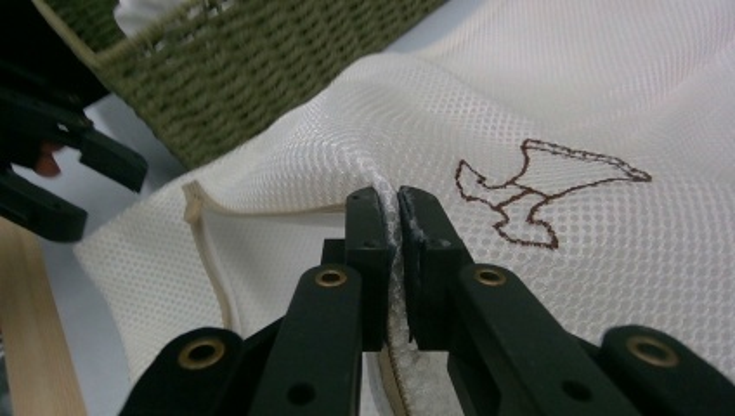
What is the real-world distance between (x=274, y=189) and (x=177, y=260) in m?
0.078

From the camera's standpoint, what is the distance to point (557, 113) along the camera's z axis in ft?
0.816

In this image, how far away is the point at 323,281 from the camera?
72 mm

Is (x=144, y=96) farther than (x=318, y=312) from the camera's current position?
Yes

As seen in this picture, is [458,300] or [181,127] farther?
[181,127]

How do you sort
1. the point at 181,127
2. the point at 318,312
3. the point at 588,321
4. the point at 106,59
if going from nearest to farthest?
1. the point at 318,312
2. the point at 588,321
3. the point at 106,59
4. the point at 181,127

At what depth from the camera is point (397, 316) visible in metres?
0.095

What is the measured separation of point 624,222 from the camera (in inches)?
6.80

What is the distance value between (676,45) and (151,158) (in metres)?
0.426

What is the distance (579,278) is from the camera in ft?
0.545

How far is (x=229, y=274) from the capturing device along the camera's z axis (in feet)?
0.652

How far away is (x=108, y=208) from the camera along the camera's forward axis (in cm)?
32.7

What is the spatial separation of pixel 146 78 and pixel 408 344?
0.228m

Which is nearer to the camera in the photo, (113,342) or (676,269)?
(676,269)

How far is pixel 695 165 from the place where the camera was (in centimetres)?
20.3

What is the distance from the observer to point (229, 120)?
0.278 m

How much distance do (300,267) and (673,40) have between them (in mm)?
288

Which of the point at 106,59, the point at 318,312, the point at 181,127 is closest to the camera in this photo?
the point at 318,312

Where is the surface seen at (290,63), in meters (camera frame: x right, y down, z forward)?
(-0.058, -0.109, 0.285)

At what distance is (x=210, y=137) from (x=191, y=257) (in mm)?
110

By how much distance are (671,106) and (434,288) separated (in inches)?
9.72

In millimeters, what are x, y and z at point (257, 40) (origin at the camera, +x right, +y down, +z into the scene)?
(-76, -116, 261)

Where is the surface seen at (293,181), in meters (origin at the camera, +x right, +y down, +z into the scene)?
(-0.031, -0.011, 0.160)
